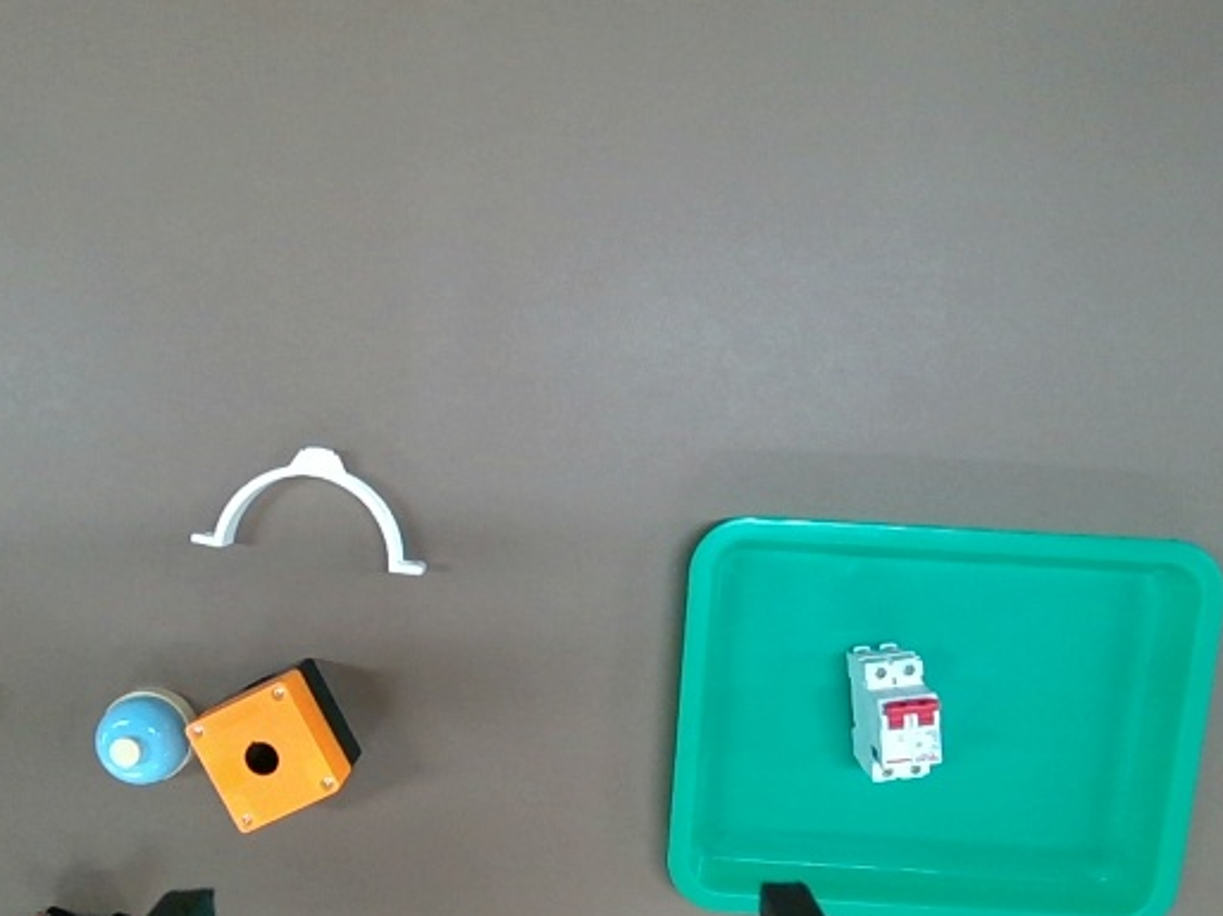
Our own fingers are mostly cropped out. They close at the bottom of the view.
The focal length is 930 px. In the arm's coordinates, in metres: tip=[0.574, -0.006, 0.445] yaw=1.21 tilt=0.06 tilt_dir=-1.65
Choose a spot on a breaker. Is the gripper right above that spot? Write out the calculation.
Breaker: at (895, 712)
Spot straight below the gripper: (567, 566)
Gap right in the image ≈ 0.195 m
Gap up in the image ≈ -0.079 m
Image right, in the arm's axes = (cos(yaw), sin(yaw)) = (cos(1.21), sin(1.21)) = (0.353, 0.936)
Image up, in the arm's axes = (-sin(yaw), cos(yaw)) = (-0.936, 0.353)
Move = gap right * image right + gap up * image up = 0.195 * (0.353, 0.936) + (-0.079) * (-0.936, 0.353) = (0.143, 0.155) m
Target = tip + move = (0.574, -0.006) + (0.143, 0.155) = (0.717, 0.149) m
Distance to move = sqrt(0.143^2 + 0.155^2) = 0.211 m
Lined up (within 0.02 m)? 0.211 >= 0.02, so no
